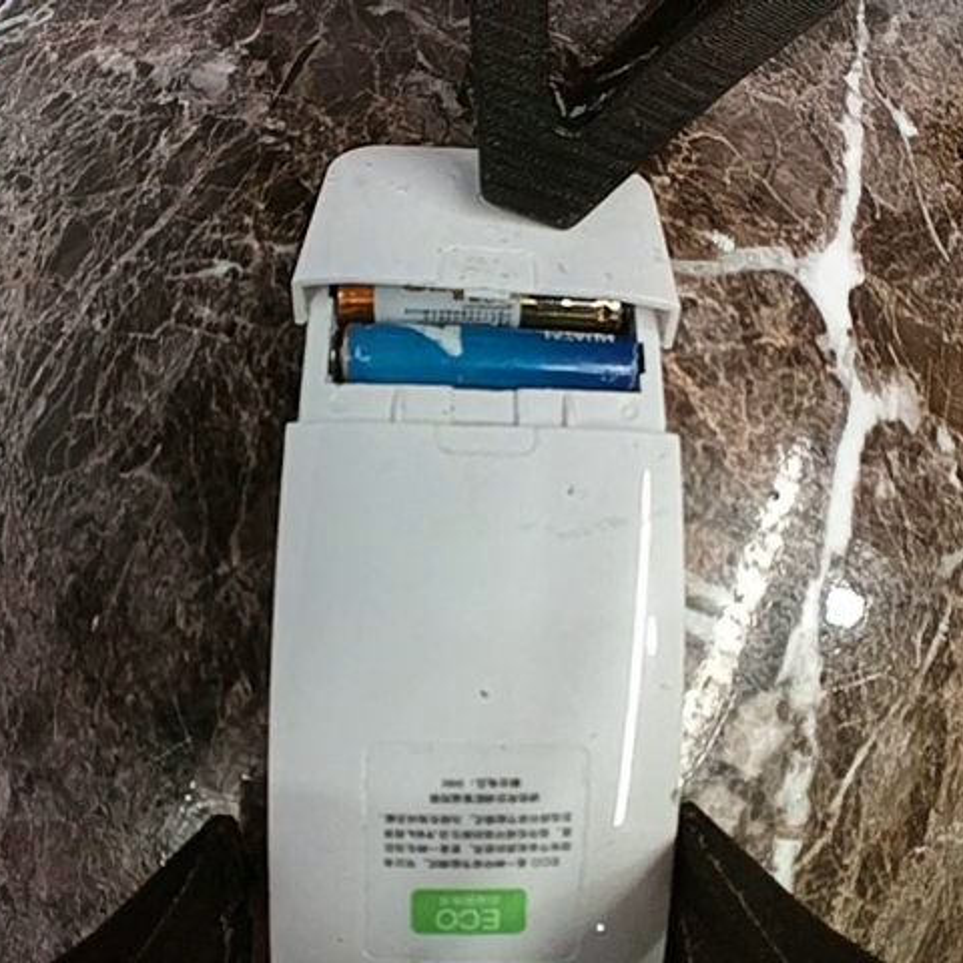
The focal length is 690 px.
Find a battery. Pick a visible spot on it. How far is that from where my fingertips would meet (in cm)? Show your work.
Where the fingertips would meet: pixel (454, 848), depth ≈ 9.2 cm
Battery: pixel (502, 360), depth ≈ 9.3 cm
Ahead = object depth - fingertip depth = 9.3 - 9.2 = 0.1 cm
Right of the fingertips ≈ 0.6 cm
Down from the fingertips ≈ -7.1 cm
Distance = √(ahead² + right² + down²) = √(0.1² + 0.6² + (-7.1)²) = 7.1 cm
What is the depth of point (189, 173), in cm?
11.9
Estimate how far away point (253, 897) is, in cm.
9.3
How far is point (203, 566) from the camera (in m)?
0.105
